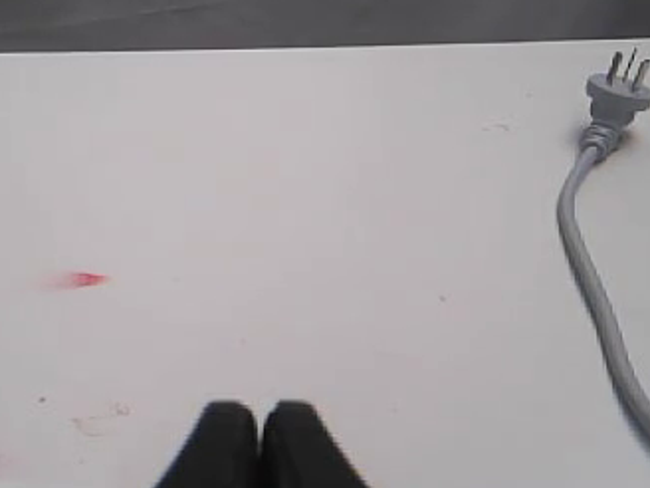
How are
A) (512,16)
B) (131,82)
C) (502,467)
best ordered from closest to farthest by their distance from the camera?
(502,467) < (131,82) < (512,16)

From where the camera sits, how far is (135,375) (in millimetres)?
399

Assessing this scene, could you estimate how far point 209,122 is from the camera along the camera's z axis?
0.600 m

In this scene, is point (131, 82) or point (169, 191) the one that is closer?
point (169, 191)

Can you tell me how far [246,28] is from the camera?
49.24 inches

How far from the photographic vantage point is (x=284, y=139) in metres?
0.572

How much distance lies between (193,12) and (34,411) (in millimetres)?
938

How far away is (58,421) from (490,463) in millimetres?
165

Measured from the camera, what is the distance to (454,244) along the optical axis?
1.533ft

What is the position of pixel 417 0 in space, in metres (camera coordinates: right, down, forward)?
(0.112, -0.298, 1.215)

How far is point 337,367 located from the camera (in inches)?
15.64

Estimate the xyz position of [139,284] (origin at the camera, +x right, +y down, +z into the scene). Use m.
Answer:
(-0.088, 0.019, 0.456)

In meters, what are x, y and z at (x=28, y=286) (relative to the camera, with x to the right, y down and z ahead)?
(-0.142, 0.020, 0.459)

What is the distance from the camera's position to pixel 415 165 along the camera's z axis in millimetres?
536

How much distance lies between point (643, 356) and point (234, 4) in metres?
0.942

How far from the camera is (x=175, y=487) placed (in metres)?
0.093

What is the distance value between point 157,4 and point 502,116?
2.547ft

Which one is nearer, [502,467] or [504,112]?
[502,467]

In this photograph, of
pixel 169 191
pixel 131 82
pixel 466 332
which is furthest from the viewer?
pixel 131 82

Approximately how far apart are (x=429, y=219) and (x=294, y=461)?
1.295ft

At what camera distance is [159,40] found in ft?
4.182

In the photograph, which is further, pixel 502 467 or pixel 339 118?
pixel 339 118

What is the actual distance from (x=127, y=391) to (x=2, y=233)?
158 mm
